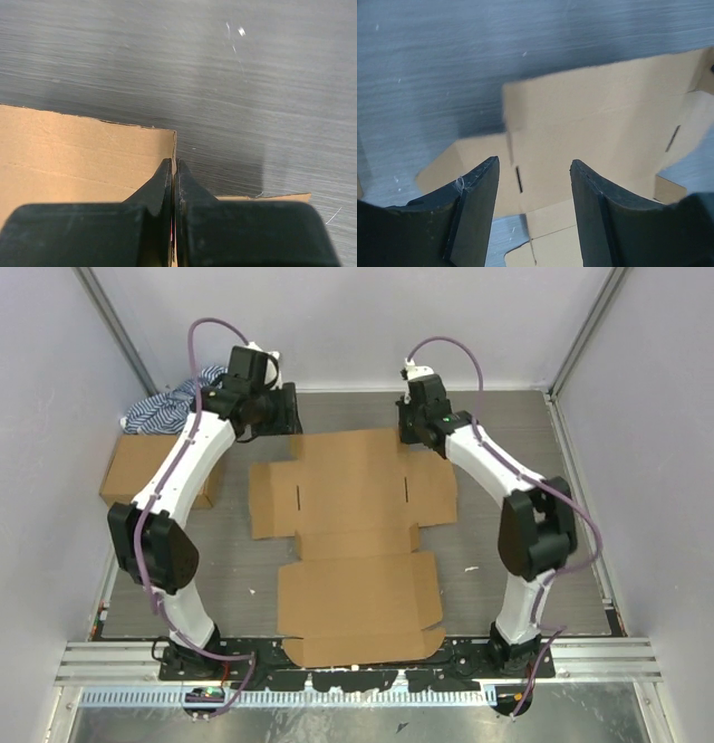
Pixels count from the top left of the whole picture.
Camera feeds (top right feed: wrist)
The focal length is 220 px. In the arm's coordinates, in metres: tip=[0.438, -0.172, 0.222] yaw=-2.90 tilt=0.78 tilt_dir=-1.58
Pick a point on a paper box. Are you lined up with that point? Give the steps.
Paper box: at (597, 116)
Where the gripper would land if lowered straight down: (502, 128)
Error right in the picture ≈ 0.107 m
Error up in the picture ≈ 0.023 m
Picture right, in the arm's axes = (cos(yaw), sin(yaw)) = (cos(-2.90), sin(-2.90)) = (-0.971, -0.239)
Picture up, in the arm's axes = (-sin(yaw), cos(yaw)) = (0.239, -0.971)
Move = error right · picture right + error up · picture up = 0.107 · (-0.971, -0.239) + 0.023 · (0.239, -0.971) = (-0.098, -0.048) m
New position = tip + move = (0.438, -0.172) + (-0.098, -0.048) = (0.340, -0.220) m
Length of the move = √((-0.098)² + (-0.048)²) = 0.109 m
Lined up (within 0.02 m)? 0.109 ≥ 0.02, so no
